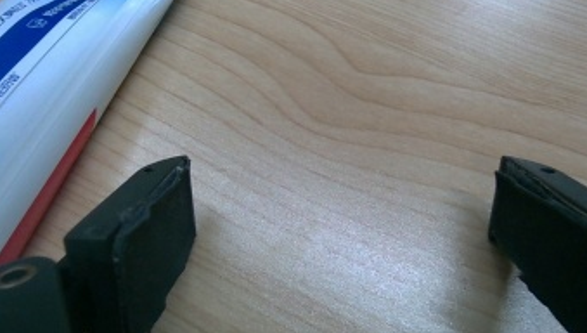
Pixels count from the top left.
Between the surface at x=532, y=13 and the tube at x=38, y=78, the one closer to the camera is the tube at x=38, y=78.
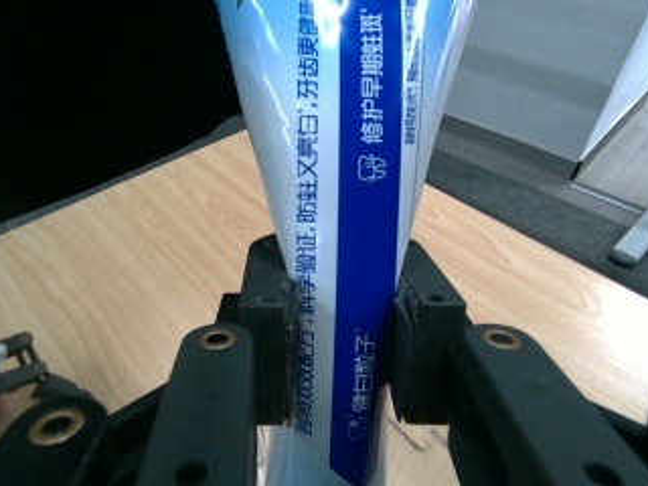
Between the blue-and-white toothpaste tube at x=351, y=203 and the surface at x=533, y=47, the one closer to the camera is the blue-and-white toothpaste tube at x=351, y=203.
